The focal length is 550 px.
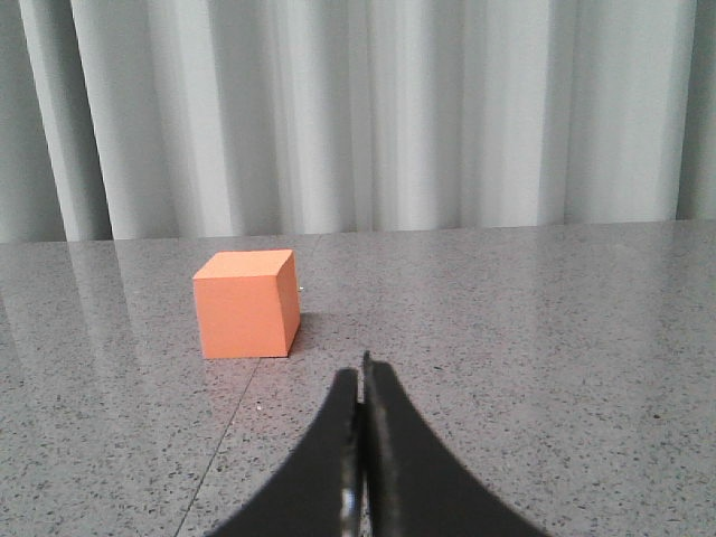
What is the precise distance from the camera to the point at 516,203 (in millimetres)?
708

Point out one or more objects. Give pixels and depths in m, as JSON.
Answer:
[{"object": "orange cube", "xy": [248, 302], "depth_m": 0.381}]

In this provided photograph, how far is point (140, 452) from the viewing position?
296 mm

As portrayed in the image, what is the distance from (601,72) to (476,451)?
0.559 metres

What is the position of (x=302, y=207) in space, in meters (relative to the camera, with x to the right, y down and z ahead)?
(-0.069, -0.064, 0.728)

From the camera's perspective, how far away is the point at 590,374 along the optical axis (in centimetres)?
34.8

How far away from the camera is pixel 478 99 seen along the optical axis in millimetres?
685

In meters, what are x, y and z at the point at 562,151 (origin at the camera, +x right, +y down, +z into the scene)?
(0.262, -0.131, 0.698)

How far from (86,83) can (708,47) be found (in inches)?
29.48

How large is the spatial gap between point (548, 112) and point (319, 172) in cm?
28.7

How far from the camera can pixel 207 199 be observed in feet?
2.374

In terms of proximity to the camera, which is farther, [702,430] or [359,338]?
[359,338]

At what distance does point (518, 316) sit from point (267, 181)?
0.414 metres

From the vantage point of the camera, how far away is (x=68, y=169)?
715mm

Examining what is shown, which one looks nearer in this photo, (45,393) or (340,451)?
(340,451)

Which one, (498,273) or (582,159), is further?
(582,159)

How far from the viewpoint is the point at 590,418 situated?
305 millimetres

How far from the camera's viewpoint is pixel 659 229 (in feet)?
2.123
